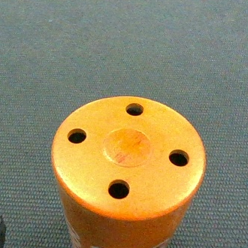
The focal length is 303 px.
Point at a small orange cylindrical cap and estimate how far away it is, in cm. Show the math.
Pixel: (128, 188)
Edges: (52, 149), (180, 219)
Apparent span = sqrt((180 - 52)^2 + (219 - 149)^2) = 146 px
True span: about 4.2 cm
Distance from the camera = focal length * true span / apparent span = 303 * 4.2 / 146 = 8.7 cm
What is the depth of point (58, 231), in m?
0.156
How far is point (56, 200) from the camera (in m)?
0.167
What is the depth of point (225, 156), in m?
0.183
